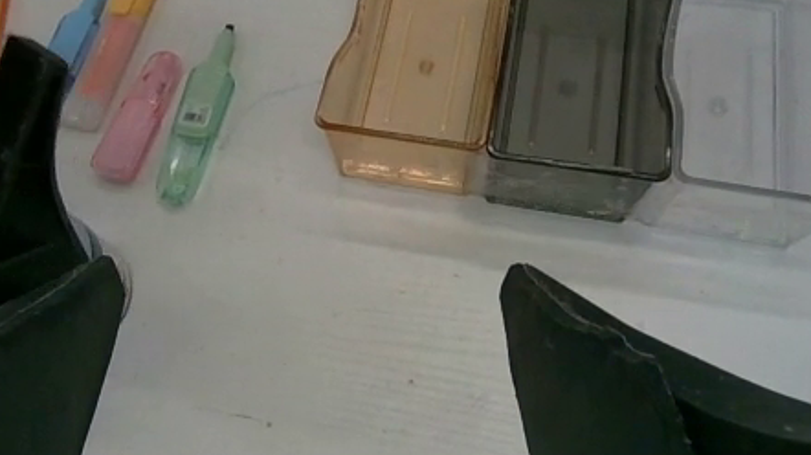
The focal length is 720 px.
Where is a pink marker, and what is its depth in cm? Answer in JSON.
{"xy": [122, 153], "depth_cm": 40.9}
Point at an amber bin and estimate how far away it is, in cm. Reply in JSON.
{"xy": [406, 98], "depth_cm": 41.4}
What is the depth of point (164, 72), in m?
0.431
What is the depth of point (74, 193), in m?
0.416
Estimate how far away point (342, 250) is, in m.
0.385
